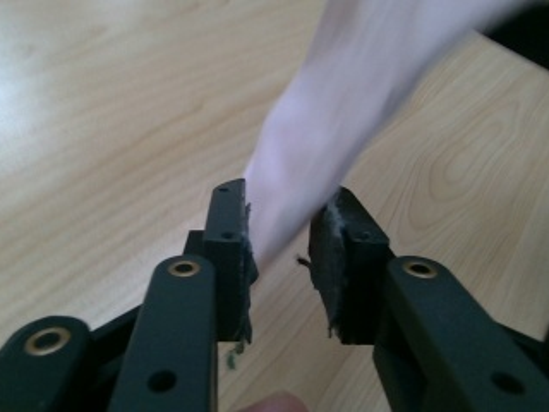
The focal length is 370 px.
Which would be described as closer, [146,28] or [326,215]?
[326,215]

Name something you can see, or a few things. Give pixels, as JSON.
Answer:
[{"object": "sock", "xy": [323, 146]}]

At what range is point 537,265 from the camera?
207 mm

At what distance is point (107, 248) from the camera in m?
0.139

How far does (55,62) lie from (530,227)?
11.27 inches

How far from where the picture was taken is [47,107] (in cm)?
17.4

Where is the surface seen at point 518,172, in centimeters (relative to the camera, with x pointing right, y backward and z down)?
(16.2, -26.2, -2.2)

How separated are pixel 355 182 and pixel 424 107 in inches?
4.62

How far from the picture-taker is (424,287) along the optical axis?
68 mm

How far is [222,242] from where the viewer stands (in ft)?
0.248

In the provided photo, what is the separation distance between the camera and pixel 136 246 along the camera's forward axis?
14.3cm

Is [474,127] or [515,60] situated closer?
[474,127]

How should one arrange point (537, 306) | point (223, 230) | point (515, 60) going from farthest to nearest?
point (515, 60) > point (537, 306) > point (223, 230)

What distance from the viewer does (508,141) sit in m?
0.285

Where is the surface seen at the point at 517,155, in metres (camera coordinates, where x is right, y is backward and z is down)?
(0.170, -0.277, -0.036)

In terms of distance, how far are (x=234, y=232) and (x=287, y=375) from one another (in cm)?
7.5

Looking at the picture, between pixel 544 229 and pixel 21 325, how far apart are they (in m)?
0.266

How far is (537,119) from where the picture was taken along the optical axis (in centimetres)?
32.6
